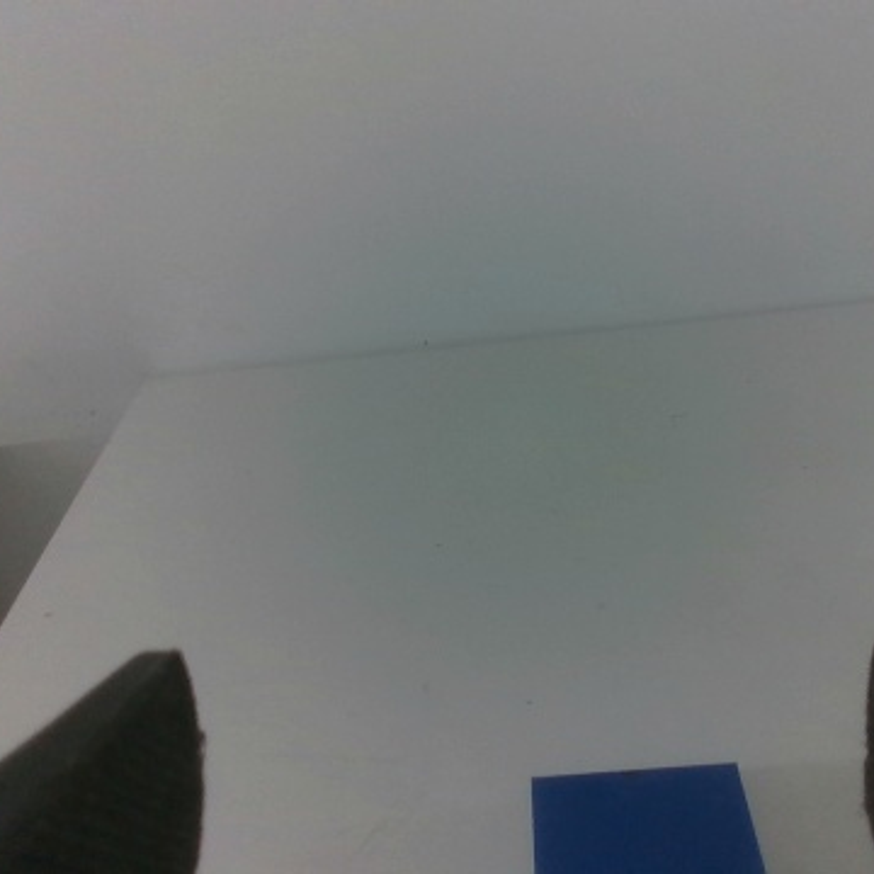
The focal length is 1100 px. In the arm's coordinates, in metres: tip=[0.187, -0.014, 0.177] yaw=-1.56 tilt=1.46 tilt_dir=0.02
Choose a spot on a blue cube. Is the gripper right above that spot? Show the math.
Blue cube: pixel (647, 816)
Spot straight below the gripper: below the picture
Error right in the picture: about 0.019 m
Error up in the picture: about 0.096 m
Picture right, in the arm's axes = (cos(yaw), sin(yaw)) = (cos(-1.56), sin(-1.56)) = (0.011, -1.000)
Picture up, in the arm's axes = (-sin(yaw), cos(yaw)) = (1.000, 0.011)
Move = error right * picture right + error up * picture up = 0.019 * (0.011, -1.000) + 0.096 * (1.000, 0.011) = (0.096, -0.018) m
Goal = tip + move = (0.187, -0.014) + (0.096, -0.018) = (0.283, -0.032) m
Length of the move = sqrt(0.096^2 + (-0.018)^2) = 0.098 m
Lined up (within 0.02 m)? 0.098 >= 0.02, so no
